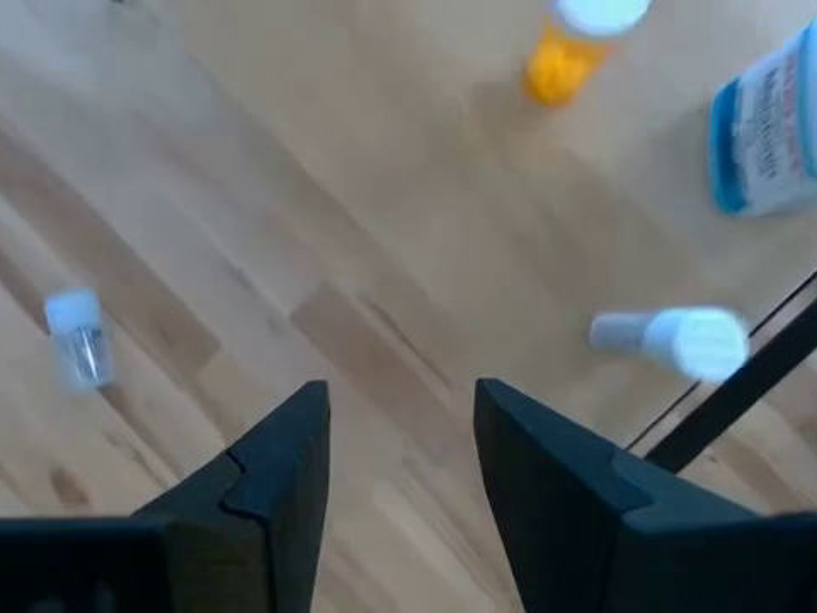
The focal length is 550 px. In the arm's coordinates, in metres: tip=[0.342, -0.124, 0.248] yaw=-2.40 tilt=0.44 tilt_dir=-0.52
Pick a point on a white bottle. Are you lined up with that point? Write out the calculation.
White bottle: at (799, 143)
Going straight down, the gripper lands at: (428, 356)
Offset right in the image ~ 0.108 m
Offset up in the image ~ 0.068 m
Image right, in the arm's axes = (cos(yaw), sin(yaw)) = (cos(-2.40), sin(-2.40)) = (-0.737, -0.675)
Image up, in the arm's axes = (-sin(yaw), cos(yaw)) = (0.675, -0.737)
Move = offset right * image right + offset up * image up = 0.108 * (-0.737, -0.675) + 0.068 * (0.675, -0.737) = (-0.034, -0.123) m
Goal = tip + move = (0.342, -0.124) + (-0.034, -0.123) = (0.308, -0.247) m
Length of the move = sqrt((-0.034)**2 + (-0.123)**2) = 0.128 m
Lined up (within 0.02 m)? 0.128 >= 0.02, so no
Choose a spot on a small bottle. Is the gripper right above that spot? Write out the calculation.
Small bottle: at (72, 307)
Going straight down, the gripper lands at: (428, 356)
Offset right in the image ~ -0.234 m
Offset up in the image ~ 0.031 m
Image right, in the arm's axes = (cos(yaw), sin(yaw)) = (cos(-2.40), sin(-2.40)) = (-0.737, -0.675)
Image up, in the arm's axes = (-sin(yaw), cos(yaw)) = (0.675, -0.737)
Move = offset right * image right + offset up * image up = -0.234 * (-0.737, -0.675) + 0.031 * (0.675, -0.737) = (0.193, 0.135) m
Goal = tip + move = (0.342, -0.124) + (0.193, 0.135) = (0.535, 0.011) m
Length of the move = sqrt(0.193**2 + 0.135**2) = 0.236 m
Lined up (within 0.02 m)? 0.236 >= 0.02, so no
